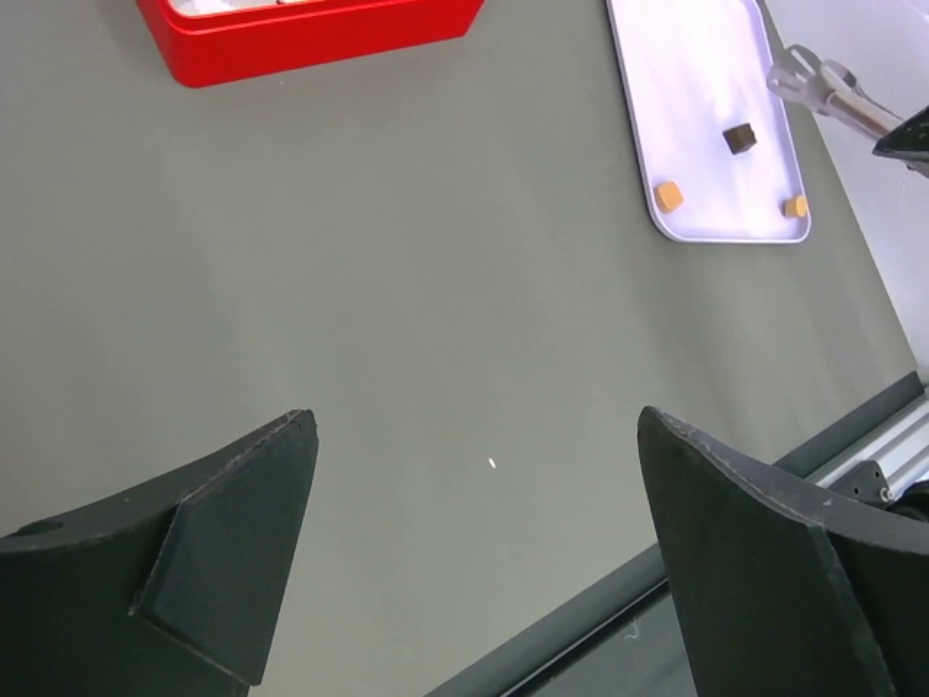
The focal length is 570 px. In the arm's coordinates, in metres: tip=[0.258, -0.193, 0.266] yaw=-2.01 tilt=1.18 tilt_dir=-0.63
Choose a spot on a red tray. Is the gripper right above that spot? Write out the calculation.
Red tray: pixel (208, 50)
Spot straight below the gripper: (322, 470)
Gap right in the image ≈ -0.098 m
Gap up in the image ≈ 0.254 m
Image right, in the arm's axes = (cos(yaw), sin(yaw)) = (cos(-2.01), sin(-2.01)) = (-0.425, -0.905)
Image up, in the arm's axes = (-sin(yaw), cos(yaw)) = (0.905, -0.425)
Move = gap right * image right + gap up * image up = -0.098 * (-0.425, -0.905) + 0.254 * (0.905, -0.425) = (0.272, -0.019) m
Goal = tip + move = (0.258, -0.193) + (0.272, -0.019) = (0.530, -0.212) m
Length of the move = sqrt(0.272^2 + (-0.019)^2) = 0.273 m
Lined up (within 0.02 m)? 0.273 >= 0.02, so no
